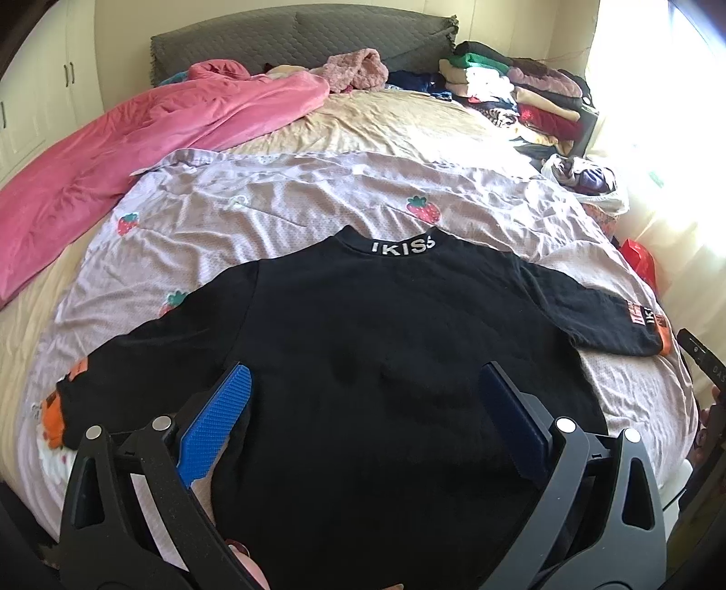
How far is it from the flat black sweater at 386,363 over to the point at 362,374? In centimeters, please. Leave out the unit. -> 2.7
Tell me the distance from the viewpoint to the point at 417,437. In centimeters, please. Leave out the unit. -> 22.1
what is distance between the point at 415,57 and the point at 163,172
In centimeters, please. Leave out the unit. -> 174.8
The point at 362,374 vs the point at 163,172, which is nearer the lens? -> point at 362,374
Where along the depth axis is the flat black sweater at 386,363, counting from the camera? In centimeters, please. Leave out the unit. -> 26.9
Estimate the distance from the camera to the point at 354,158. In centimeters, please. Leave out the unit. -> 54.9
